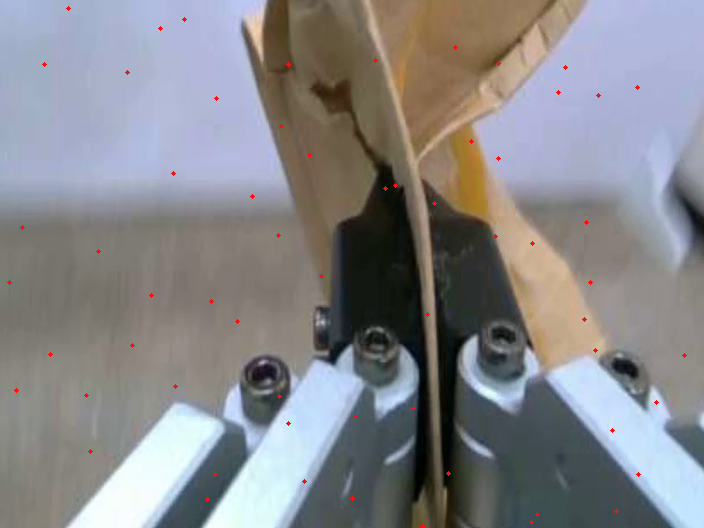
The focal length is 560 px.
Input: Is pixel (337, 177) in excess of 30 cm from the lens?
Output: no
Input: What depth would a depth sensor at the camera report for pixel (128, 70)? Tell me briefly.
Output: Close to 53.9 cm.
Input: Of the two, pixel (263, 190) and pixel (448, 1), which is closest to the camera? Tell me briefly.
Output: Pixel (448, 1) is closest.
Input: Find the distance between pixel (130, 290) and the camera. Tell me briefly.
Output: The depth is 62.9 cm.
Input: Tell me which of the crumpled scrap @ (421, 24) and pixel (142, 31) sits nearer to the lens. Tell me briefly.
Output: The crumpled scrap @ (421, 24) is closer to the camera.
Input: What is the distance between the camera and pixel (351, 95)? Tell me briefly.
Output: The camera is 13.7 cm from pixel (351, 95).
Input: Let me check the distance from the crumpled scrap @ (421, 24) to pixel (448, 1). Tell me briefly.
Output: I'd say 0.8 cm.
